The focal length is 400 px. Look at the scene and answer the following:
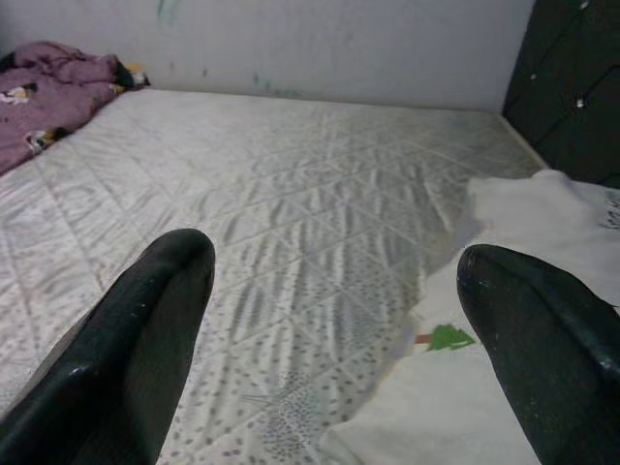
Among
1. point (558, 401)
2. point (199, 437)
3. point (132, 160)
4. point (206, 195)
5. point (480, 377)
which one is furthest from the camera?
point (132, 160)

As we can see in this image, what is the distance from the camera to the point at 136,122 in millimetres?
1142

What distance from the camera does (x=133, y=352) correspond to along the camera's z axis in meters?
0.060

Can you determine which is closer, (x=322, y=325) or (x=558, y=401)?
(x=558, y=401)

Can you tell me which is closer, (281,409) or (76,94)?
(281,409)

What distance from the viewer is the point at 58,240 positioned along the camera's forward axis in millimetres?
685

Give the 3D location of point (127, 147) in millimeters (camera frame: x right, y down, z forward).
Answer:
(-477, -214, 1003)

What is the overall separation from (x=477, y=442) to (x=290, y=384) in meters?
0.227

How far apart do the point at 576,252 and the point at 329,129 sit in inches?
32.56

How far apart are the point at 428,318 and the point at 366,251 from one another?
276 millimetres

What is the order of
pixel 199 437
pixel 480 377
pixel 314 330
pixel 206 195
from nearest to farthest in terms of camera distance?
pixel 480 377 → pixel 199 437 → pixel 314 330 → pixel 206 195

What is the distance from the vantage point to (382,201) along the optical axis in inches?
32.91

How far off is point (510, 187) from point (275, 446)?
508mm

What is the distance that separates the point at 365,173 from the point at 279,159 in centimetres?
21.5

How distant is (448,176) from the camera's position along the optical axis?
941 millimetres

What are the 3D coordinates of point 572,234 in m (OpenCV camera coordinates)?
(0.306, 0.004, 0.468)

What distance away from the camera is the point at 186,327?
0.086 meters

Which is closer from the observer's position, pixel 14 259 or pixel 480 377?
pixel 480 377

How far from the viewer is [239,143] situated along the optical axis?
3.417 ft

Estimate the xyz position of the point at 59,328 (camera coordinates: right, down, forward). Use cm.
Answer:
(-34.2, 13.0, 52.7)

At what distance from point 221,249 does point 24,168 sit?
584 millimetres

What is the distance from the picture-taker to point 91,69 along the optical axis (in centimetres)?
130.6

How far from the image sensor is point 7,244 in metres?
0.672
